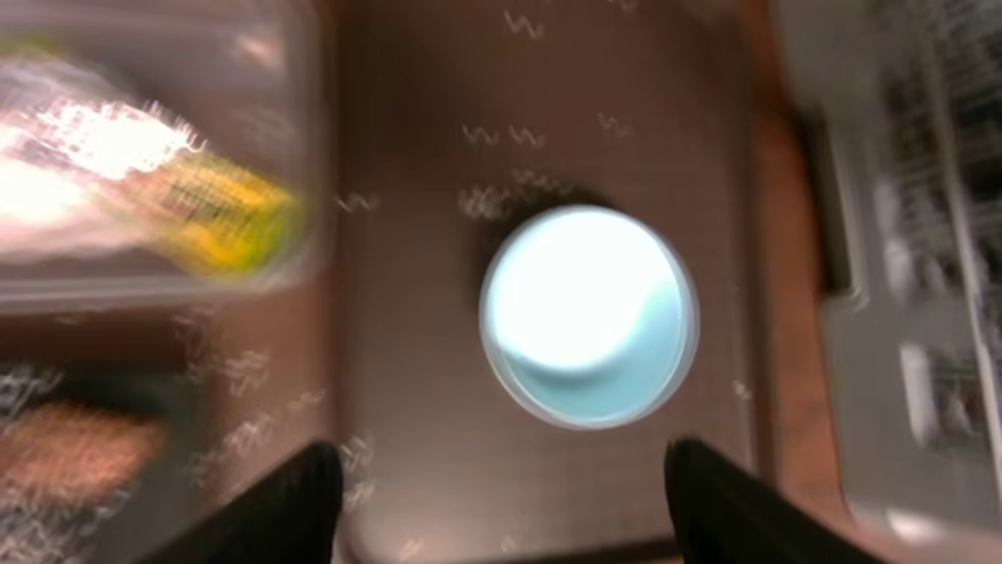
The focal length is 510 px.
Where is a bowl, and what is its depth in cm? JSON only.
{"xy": [589, 307], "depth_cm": 33.4}
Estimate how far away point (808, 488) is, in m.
0.371
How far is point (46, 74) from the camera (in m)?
0.225
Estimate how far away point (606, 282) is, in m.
0.337
